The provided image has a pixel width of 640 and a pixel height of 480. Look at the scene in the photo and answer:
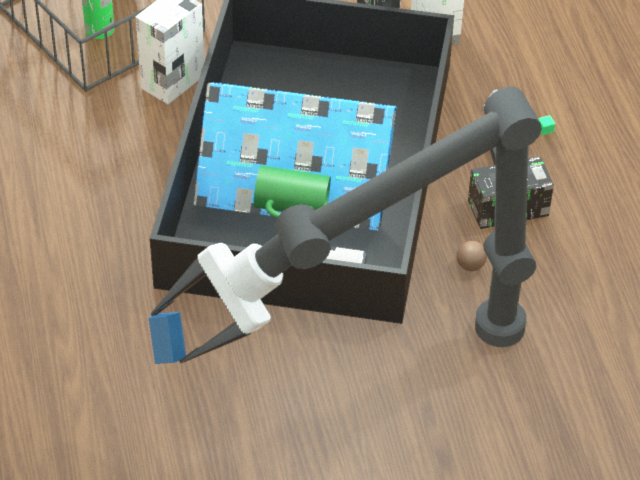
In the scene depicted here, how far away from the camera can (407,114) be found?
326.8 cm

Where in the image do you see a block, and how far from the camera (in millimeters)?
[167, 337], 2680 millimeters

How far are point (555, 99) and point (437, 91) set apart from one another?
27.2 cm

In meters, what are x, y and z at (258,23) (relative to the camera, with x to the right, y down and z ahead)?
(-0.109, -0.384, 3.345)

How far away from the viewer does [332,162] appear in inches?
119.58

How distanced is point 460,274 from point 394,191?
0.496m

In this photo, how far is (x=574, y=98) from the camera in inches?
130.11

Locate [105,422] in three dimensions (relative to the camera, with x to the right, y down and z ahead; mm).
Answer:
(-321, 273, 2826)

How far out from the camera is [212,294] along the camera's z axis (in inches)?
117.60

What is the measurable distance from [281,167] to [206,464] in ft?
1.748

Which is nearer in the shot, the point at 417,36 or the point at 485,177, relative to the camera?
the point at 485,177

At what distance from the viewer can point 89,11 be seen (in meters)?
3.336

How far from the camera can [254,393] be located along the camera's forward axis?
286.7cm

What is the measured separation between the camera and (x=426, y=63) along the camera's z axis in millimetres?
3347

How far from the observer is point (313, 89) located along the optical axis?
10.844 feet

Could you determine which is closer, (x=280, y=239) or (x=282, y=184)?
(x=280, y=239)

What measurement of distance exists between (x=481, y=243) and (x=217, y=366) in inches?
19.43
